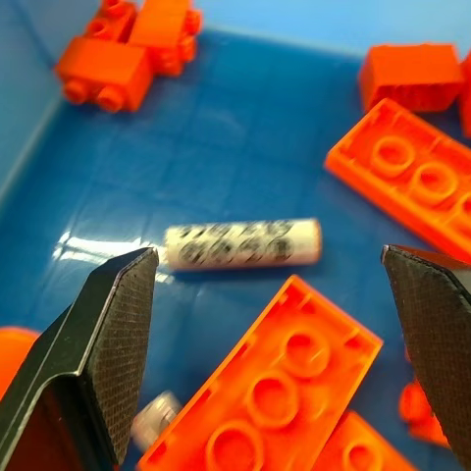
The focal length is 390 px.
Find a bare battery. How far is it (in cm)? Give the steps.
Location: (242, 242)
Endpoints: (238, 221), (241, 267)
Apparent size = sqrt((241 - 238)**2 + (267 - 221)**2) = 46 px
Physical size ~ 1.6 cm
Distance from the camera = focal length * physical size / apparent size = 390 * 1.6 / 46 = 13.6 cm
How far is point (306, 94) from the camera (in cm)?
17.0
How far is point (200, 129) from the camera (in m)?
0.166
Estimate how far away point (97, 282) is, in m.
0.077
